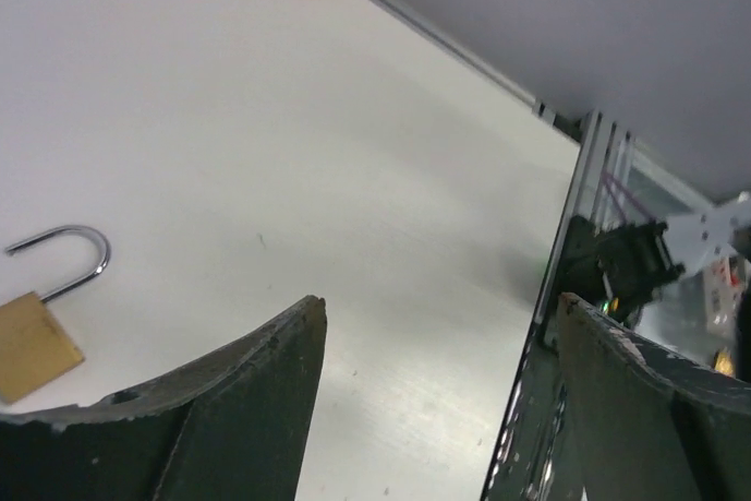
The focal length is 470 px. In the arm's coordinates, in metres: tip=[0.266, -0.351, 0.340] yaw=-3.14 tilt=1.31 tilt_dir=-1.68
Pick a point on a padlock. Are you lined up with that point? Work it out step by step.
Padlock: pixel (26, 348)
Going straight down, the gripper lands at: (306, 392)
Error right in the image ≈ -0.207 m
Error up in the image ≈ 0.022 m
Image right, in the arm's axes = (cos(yaw), sin(yaw)) = (cos(-3.14), sin(-3.14)) = (-1.000, -0.002)
Image up, in the arm's axes = (-sin(yaw), cos(yaw)) = (0.002, -1.000)
Move = error right · image right + error up · image up = -0.207 · (-1.000, -0.002) + 0.022 · (0.002, -1.000) = (0.207, -0.022) m
Goal = tip + move = (0.266, -0.351) + (0.207, -0.022) = (0.473, -0.373) m
Distance to move = √(0.207² + (-0.022)²) = 0.208 m
Lined up (within 0.02 m)? 0.208 ≥ 0.02, so no
